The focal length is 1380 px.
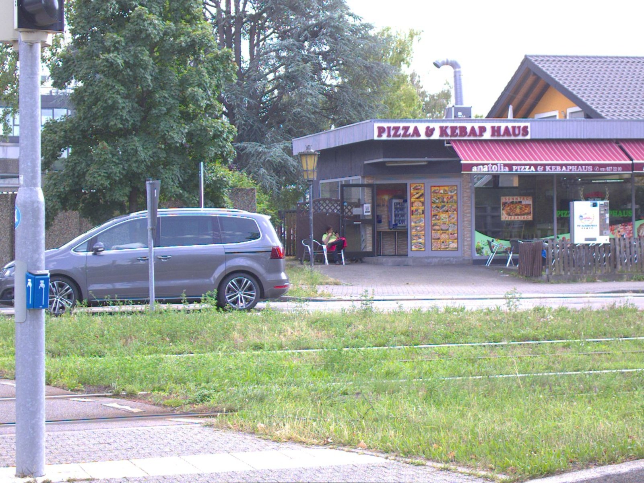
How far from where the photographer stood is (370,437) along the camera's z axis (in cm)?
869

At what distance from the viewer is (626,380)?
12115 mm

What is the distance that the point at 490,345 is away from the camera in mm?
15665

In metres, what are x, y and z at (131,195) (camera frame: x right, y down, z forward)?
(-4.49, -1.07, 32.39)

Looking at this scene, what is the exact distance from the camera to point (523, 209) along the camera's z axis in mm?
38370

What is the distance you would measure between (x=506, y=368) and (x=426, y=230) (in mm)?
25908

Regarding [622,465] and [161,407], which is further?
[161,407]

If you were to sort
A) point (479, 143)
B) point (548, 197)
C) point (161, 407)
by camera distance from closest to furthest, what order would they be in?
point (161, 407) → point (479, 143) → point (548, 197)

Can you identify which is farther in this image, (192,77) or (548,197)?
(548,197)

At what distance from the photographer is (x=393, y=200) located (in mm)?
41065

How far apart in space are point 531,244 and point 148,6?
12.6 m

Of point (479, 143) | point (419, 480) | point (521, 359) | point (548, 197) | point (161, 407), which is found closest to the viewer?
point (419, 480)

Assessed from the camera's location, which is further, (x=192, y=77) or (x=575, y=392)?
(x=192, y=77)

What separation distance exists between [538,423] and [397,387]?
213cm

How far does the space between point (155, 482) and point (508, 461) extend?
6.54 feet

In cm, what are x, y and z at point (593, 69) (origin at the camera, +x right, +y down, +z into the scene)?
(962, -604, 4896)

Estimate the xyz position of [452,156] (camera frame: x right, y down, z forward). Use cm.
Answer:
(359, -233, 3806)

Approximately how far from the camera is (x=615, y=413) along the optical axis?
970cm

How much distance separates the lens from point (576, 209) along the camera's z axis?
38589mm

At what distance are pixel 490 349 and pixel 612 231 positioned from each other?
20142 millimetres

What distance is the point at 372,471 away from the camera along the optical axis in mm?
7868

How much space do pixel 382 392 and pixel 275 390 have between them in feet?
2.93

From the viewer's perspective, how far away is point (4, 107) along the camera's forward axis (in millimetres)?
36201
